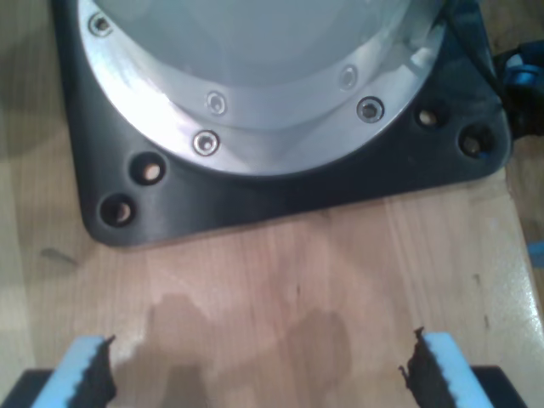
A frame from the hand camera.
Input: Give the 3D distance separating the spot at [379, 115] and the spot at [78, 85]. Reply in plain English.
Output: Straight line: 0.102 m.
Input: Work out how far the spot at [92, 181] is from the camera's viewpoint. Reply in plain English.
Output: Around 0.175 m.
Input: Give the depth of the spot at [78, 85] relative to the camera. Reply in plain English.
Output: Looks like 0.179 m.
Input: camera to the spot at [389, 324] distance pls
Reply in plain English.
Output: I'd estimate 0.173 m.
Input: Along the viewing direction, how far away is the spot at [258, 263]? Reply in plain English.
Output: Roughly 0.176 m.
Input: Report the depth value at the spot at [310, 155]. Reply in plain English.
Output: It's roughly 0.160 m from the lens.
